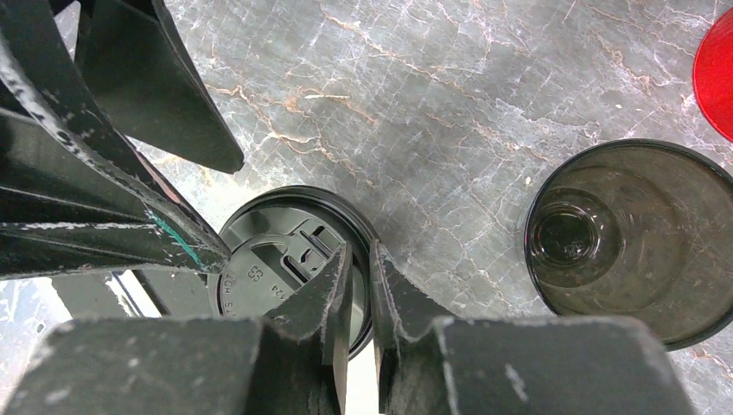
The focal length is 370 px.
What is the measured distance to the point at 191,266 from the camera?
145mm

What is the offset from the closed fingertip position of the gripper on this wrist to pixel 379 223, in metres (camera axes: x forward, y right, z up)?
(0.121, 0.013, 0.006)

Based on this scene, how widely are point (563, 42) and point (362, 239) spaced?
0.204 metres

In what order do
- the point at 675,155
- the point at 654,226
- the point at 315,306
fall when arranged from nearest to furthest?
the point at 315,306
the point at 675,155
the point at 654,226

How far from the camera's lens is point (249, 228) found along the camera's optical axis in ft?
0.557

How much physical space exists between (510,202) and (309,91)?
16.8cm

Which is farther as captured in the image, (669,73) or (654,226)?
(669,73)

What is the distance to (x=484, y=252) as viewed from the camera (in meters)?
0.256

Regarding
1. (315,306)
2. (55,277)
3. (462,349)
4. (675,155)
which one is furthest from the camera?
(55,277)

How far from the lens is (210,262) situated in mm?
146

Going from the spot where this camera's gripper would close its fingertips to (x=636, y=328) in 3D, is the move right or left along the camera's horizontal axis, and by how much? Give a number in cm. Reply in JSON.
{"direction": "right", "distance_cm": 2.6}

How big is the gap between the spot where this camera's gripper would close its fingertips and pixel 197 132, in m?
0.101

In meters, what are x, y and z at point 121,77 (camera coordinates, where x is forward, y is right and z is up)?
(0.157, -0.103, 0.056)

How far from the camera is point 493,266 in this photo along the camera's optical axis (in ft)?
0.835

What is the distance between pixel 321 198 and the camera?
0.173 m

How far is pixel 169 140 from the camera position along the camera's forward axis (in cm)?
18.2

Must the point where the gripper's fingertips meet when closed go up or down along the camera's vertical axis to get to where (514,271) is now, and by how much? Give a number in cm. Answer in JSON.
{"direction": "down", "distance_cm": 2.5}

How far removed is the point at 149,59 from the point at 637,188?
0.244 m

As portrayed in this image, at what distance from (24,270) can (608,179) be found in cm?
26.2

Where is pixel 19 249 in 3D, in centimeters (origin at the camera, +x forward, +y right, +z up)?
(11.6, -10.8, -1.3)

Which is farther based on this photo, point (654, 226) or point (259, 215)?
point (654, 226)

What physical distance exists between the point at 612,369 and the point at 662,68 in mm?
290

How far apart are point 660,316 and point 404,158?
0.169 metres

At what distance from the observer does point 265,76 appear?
0.292 metres

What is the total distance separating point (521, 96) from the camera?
10.06 inches

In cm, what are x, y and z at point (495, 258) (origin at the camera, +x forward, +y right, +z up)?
(25.4, 8.9, -3.4)

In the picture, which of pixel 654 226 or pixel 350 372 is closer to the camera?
pixel 654 226
